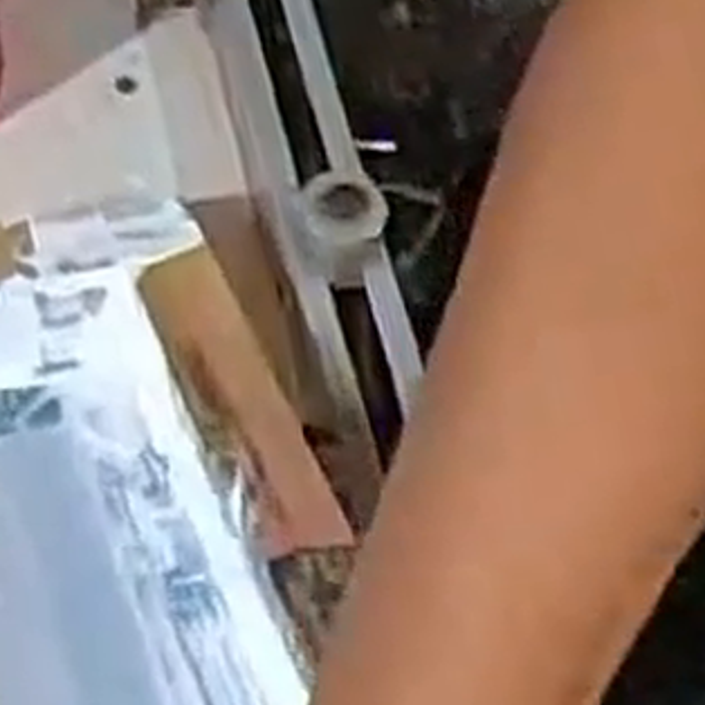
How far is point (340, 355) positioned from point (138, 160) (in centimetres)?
12.0

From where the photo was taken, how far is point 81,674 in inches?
19.88

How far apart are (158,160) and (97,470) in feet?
0.463

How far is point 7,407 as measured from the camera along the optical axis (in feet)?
1.878

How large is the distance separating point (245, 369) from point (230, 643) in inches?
3.28

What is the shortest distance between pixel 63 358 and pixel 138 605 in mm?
99

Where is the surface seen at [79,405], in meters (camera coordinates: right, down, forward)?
(-0.091, 0.018, 0.574)

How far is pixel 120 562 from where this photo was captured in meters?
0.536

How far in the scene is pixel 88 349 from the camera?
583 millimetres

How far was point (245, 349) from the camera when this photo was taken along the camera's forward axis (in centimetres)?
54.5

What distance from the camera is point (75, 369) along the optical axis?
1.902 ft

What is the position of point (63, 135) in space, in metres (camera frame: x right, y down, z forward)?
(-0.107, -0.080, 0.636)

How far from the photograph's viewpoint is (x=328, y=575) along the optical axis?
1.579 feet

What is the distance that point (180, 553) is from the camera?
0.541m

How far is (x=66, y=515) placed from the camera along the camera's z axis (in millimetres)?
548

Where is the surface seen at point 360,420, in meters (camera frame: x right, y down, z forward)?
(0.002, 0.023, 0.580)
